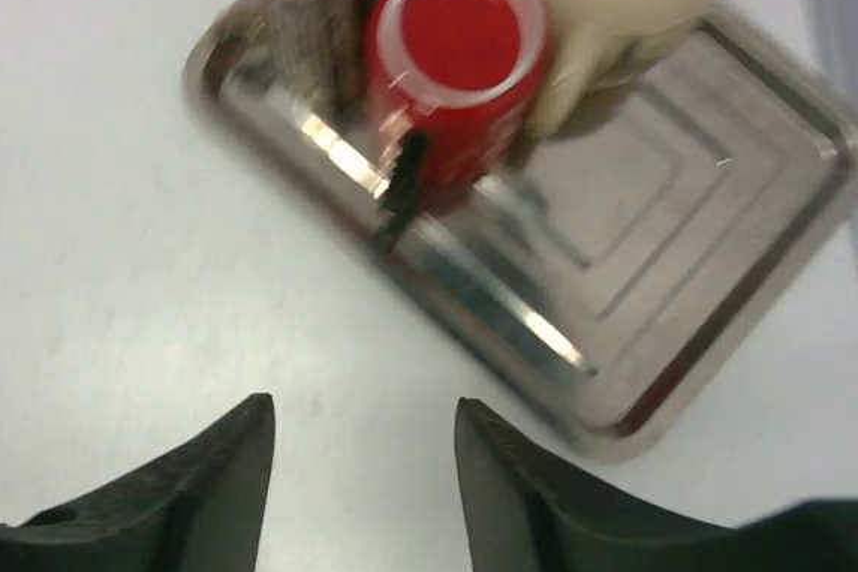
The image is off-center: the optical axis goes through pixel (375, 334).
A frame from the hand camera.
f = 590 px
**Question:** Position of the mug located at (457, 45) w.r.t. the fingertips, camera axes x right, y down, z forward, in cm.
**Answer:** (4.0, -15.1, 11.8)

